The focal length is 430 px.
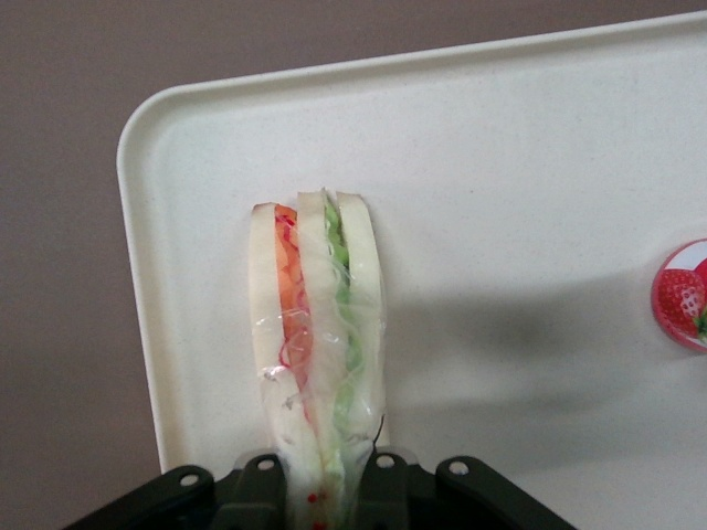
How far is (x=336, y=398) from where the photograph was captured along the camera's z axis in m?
0.123

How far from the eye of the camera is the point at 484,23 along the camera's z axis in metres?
0.187

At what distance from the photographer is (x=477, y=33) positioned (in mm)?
187

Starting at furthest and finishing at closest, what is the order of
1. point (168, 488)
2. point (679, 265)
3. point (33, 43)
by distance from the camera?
point (33, 43)
point (679, 265)
point (168, 488)

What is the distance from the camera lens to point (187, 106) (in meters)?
0.194

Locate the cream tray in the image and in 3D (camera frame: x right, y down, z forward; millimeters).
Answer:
(496, 166), at (62, -47, 189)

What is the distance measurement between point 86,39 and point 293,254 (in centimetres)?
15.0

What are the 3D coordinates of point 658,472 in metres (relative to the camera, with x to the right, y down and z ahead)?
(0.137, 0.091, 0.194)

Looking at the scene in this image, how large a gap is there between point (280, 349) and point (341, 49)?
0.452 ft

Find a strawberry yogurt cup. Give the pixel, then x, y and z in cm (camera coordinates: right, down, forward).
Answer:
[682,295], at (13.4, 1.0, 17.5)

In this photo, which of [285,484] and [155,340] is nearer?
[285,484]

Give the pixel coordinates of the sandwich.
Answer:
(317, 331)

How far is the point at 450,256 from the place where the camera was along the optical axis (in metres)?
0.193

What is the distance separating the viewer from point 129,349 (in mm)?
208

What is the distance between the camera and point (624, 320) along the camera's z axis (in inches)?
7.49

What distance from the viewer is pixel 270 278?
0.155 metres

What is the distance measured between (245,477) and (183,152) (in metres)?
0.149

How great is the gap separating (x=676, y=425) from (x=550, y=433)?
5.5 centimetres

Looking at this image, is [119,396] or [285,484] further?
[119,396]

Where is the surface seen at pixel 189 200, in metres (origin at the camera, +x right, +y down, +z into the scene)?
(-0.078, -0.033, 0.199)
